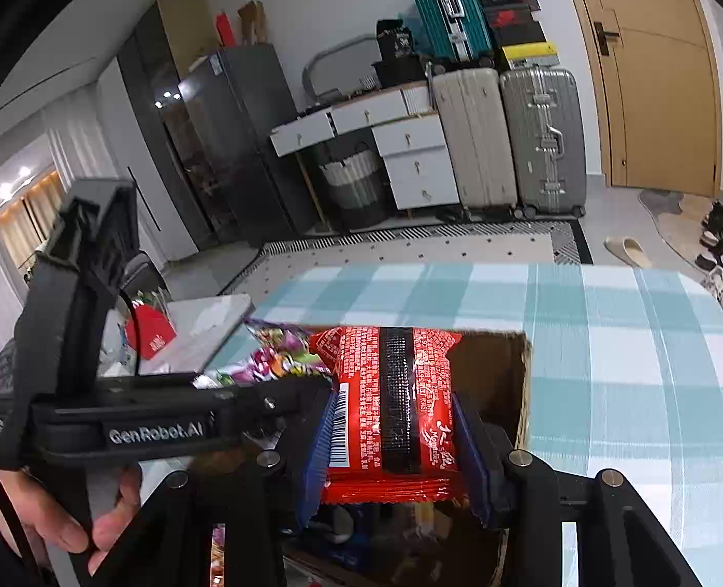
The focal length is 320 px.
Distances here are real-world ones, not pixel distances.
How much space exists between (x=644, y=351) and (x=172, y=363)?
1040 mm

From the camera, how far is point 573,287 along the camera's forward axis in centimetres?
37.8

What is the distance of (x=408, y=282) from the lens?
20.28 inches

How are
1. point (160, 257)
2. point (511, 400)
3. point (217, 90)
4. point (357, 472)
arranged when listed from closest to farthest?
point (357, 472)
point (511, 400)
point (217, 90)
point (160, 257)

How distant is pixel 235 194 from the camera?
2.46 metres

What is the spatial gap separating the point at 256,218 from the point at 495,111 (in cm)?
197.4

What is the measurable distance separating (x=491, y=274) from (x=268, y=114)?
2.28 m

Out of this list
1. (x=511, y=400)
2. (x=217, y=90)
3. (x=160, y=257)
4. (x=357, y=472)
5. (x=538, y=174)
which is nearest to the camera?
(x=357, y=472)

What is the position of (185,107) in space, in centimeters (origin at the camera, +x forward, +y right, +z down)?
(212.9, -157.1, -164.6)

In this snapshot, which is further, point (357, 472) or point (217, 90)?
point (217, 90)

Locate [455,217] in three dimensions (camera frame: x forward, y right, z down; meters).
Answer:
(1.863, 0.567, -0.477)

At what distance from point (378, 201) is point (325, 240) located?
0.46 metres

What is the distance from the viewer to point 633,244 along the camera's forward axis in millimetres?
1121

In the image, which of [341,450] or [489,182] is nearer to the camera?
[341,450]

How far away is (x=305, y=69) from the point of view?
2028 mm

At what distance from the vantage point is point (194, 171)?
2.59m

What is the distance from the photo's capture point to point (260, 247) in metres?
2.63

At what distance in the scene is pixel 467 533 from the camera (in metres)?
0.18

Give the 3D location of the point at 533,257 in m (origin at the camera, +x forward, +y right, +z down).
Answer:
(1.346, 0.807, -0.187)

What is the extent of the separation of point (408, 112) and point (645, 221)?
1.51 metres

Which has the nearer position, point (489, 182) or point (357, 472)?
point (357, 472)

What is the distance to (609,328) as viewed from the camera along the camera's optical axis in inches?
11.78

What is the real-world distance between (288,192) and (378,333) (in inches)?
93.21
